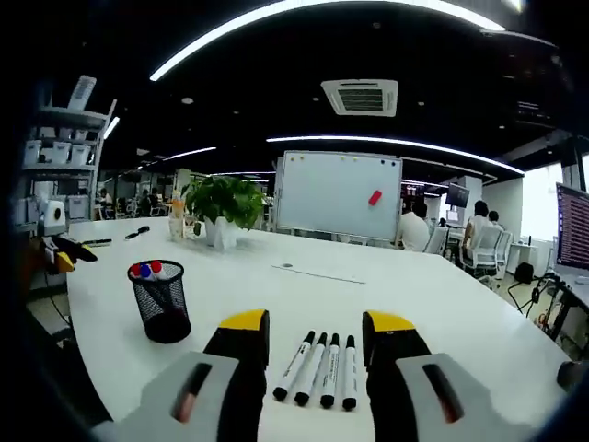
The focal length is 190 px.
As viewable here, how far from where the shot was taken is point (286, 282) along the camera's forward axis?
48.2 centimetres

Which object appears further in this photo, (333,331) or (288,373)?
(333,331)

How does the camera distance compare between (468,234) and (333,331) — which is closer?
(333,331)

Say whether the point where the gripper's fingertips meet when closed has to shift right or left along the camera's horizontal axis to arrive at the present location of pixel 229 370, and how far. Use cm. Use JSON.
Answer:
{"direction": "left", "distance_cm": 3.5}

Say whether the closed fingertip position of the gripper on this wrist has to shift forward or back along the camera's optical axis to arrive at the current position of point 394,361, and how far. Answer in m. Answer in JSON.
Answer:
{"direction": "back", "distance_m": 0.071}

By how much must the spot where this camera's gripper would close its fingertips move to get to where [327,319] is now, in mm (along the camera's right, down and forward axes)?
(21, 114, 190)

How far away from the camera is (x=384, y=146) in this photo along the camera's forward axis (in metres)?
4.22

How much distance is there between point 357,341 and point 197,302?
0.29 meters

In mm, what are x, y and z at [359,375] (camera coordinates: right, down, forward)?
(62, 185, 181)

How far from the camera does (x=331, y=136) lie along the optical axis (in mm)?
3891

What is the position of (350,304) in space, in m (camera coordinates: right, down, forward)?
(0.087, 0.168, 0.382)

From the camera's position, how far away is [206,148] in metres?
4.73

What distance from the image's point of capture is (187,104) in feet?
8.25

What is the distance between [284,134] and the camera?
4.10 meters

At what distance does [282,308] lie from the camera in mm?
348

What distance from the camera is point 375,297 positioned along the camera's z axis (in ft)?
1.37

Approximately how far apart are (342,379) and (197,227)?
81.8 cm

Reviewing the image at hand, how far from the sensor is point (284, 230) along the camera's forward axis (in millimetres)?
1564

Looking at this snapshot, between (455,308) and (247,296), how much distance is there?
479 millimetres

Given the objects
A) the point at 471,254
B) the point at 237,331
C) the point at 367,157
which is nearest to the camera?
the point at 237,331

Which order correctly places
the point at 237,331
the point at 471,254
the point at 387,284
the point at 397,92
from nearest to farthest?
the point at 237,331 → the point at 387,284 → the point at 397,92 → the point at 471,254

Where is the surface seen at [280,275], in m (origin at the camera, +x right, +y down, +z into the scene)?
(-0.079, 0.140, 0.521)

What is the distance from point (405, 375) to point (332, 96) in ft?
9.27

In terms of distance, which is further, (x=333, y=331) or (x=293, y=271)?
(x=293, y=271)

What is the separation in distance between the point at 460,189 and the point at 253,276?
143.48 inches

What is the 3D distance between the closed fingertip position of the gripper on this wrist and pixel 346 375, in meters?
0.14

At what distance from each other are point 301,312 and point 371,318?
10.81 inches
